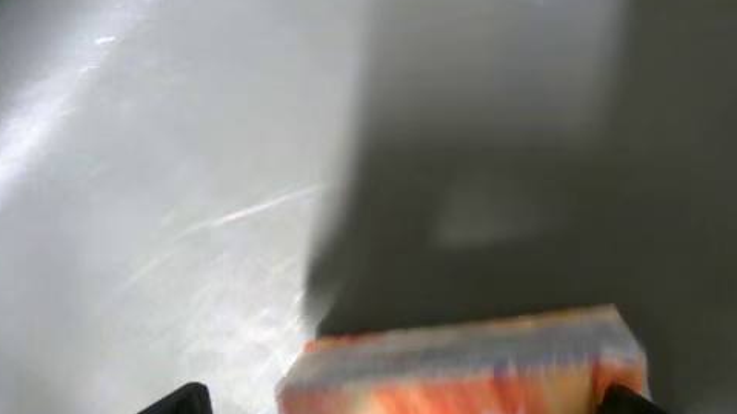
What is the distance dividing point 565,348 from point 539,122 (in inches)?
1.87

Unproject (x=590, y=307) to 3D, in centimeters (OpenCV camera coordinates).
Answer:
(4.9, 2.2, 10.7)

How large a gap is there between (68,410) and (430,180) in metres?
0.108

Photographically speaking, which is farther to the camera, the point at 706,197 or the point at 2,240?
the point at 2,240

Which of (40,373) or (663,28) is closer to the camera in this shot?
(663,28)

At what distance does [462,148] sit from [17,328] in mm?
120

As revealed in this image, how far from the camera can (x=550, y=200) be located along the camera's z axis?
0.107 meters

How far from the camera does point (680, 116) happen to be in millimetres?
102

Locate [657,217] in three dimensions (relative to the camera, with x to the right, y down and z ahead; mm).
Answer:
(63, 2, 104)

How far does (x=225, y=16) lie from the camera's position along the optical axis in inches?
4.55

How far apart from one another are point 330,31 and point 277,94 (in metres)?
0.018

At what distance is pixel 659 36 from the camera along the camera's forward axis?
10.2cm

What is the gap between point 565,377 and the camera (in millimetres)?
86

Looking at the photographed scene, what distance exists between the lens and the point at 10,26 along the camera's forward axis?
0.121 m

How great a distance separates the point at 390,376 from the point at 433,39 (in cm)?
7.0

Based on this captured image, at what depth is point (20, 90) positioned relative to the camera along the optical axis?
0.126 meters

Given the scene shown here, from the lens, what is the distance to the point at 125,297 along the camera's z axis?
12.3 cm

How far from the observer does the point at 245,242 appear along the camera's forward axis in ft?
0.382

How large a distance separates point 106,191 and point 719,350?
146 millimetres

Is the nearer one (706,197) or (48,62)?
(706,197)

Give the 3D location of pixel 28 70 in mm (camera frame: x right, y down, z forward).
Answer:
(-80, -32, 125)
